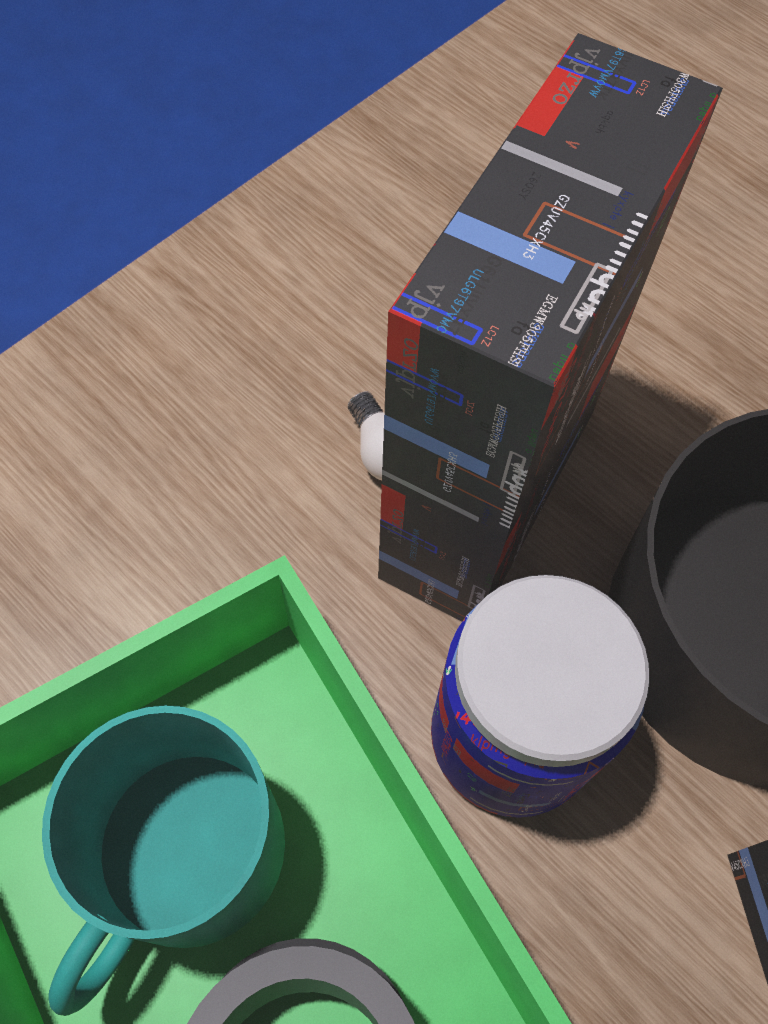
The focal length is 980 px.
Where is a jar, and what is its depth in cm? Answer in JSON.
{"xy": [537, 694], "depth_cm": 38.9}
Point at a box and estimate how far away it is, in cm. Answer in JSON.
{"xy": [526, 316], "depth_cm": 32.8}
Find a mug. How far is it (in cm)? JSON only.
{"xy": [157, 841], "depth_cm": 47.4}
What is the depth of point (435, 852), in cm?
44.0
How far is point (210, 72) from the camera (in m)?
1.595
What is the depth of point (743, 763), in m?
0.469
